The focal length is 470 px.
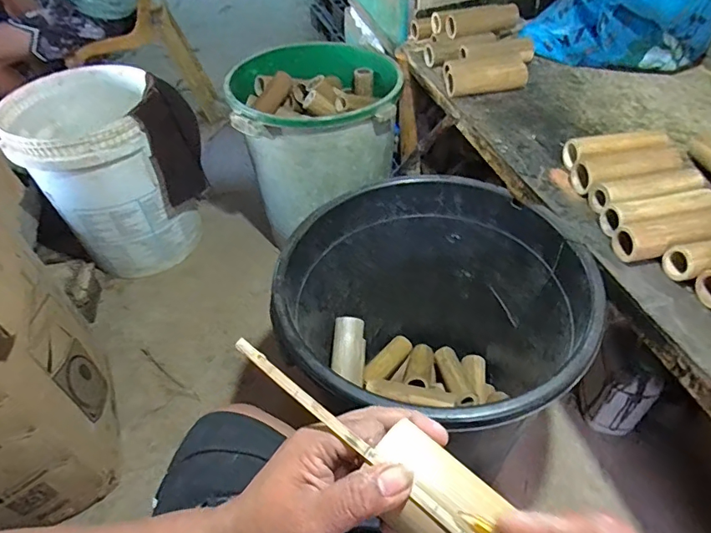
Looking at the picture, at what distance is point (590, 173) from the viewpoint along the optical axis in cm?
78.0

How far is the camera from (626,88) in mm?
1091

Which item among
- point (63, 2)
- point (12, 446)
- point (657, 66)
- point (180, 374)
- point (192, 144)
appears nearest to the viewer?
point (12, 446)

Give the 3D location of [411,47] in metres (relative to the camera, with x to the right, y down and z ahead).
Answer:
(0.153, -0.591, 1.262)

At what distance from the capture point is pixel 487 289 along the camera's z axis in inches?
39.02

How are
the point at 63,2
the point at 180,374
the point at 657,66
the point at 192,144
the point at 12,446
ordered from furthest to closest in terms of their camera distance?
the point at 63,2, the point at 192,144, the point at 180,374, the point at 657,66, the point at 12,446

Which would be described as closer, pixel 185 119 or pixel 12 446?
pixel 12 446

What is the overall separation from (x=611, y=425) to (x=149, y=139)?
130.5 centimetres

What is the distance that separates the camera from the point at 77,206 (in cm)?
127.7

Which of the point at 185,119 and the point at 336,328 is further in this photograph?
the point at 185,119

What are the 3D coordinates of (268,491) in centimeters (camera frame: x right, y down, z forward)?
(-4.9, 12.7, 26.8)

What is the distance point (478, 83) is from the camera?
104.7 centimetres

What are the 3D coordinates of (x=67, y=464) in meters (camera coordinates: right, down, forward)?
(-0.547, 0.376, 0.922)

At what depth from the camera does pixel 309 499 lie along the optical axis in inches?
10.05

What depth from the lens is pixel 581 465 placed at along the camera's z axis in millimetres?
999

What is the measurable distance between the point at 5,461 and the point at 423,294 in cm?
81.6

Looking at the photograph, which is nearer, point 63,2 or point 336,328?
point 336,328

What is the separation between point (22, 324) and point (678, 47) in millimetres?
1462

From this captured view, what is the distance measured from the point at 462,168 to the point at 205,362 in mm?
990

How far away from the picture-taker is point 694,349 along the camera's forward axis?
590 mm

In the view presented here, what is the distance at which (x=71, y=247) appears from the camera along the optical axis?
166.2 cm

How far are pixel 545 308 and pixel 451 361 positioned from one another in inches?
12.30

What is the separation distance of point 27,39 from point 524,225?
173.8cm
